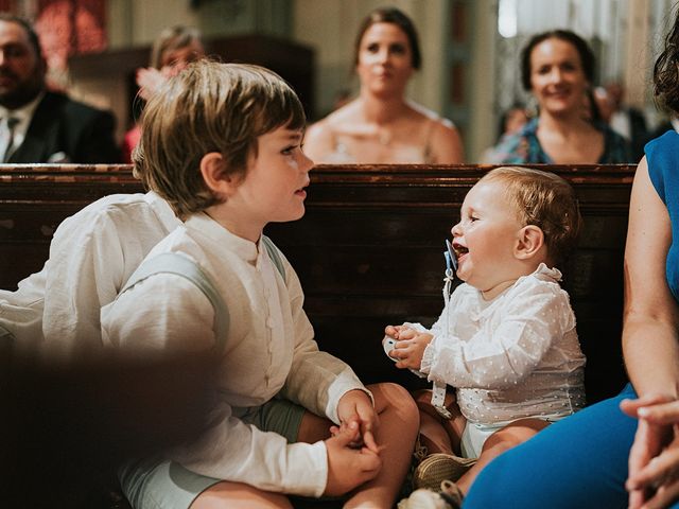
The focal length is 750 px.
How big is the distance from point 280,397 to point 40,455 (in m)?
0.92

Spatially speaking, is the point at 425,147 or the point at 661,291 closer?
the point at 661,291

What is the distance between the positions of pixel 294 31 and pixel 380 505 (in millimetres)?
6954

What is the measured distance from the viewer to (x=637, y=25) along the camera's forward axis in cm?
823

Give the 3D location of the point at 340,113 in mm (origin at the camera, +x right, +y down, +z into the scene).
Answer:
(3, -675, 3621)

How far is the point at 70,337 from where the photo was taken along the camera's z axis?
144cm

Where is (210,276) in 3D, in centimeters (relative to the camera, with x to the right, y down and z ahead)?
(-23, 4, 132)

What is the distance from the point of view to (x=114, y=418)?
648 mm

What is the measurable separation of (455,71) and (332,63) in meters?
1.23

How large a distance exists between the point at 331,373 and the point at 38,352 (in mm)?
937

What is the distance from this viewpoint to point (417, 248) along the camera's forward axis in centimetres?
178

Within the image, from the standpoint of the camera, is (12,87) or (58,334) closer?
(58,334)

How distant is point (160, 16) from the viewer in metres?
7.80

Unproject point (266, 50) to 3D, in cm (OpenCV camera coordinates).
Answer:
(-66, -185, 682)

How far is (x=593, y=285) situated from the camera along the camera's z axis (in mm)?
1757

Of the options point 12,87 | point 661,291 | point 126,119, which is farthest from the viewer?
point 126,119

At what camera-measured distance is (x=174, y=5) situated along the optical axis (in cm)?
777

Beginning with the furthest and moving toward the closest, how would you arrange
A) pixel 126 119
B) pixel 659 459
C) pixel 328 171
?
pixel 126 119 > pixel 328 171 > pixel 659 459

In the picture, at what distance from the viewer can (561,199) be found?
159 cm

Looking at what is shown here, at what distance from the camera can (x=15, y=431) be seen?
2.09 ft

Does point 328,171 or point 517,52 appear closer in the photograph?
point 328,171

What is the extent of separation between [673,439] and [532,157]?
209cm

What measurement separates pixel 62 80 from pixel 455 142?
560 centimetres
